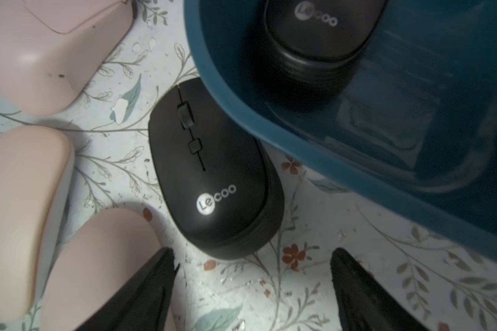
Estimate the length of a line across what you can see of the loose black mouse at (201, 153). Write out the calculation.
Actual size ≈ 9.7 cm
Edges: (167, 91), (255, 251)
Apparent size = √((255 − 167)² + (251 − 91)²) = 183 px
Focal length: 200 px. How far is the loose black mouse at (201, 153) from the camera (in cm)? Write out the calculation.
Distance from the camera = focal length × actual size / apparent size = 200 × 9.7 / 183 = 10.6 cm
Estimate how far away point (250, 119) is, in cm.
6.2
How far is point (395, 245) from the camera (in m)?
0.11
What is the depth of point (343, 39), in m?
0.10
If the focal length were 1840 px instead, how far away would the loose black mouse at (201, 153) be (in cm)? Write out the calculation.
Distance from the camera = focal length × actual size / apparent size = 1840 × 9.7 / 183 = 97.5 cm
